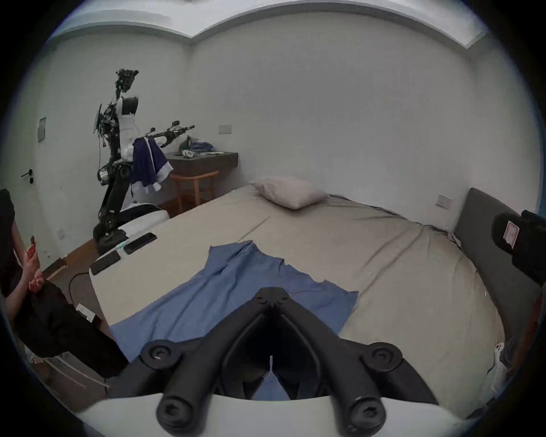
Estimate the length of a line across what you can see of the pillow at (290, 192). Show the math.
Real size ≈ 47.1 cm
Edge pixels: (253, 181), (319, 201)
Size in pixels = √((319 - 253)² + (201 - 181)²) = 69 px
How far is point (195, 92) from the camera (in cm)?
142.2
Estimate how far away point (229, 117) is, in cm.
141.7
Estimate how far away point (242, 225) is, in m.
0.764
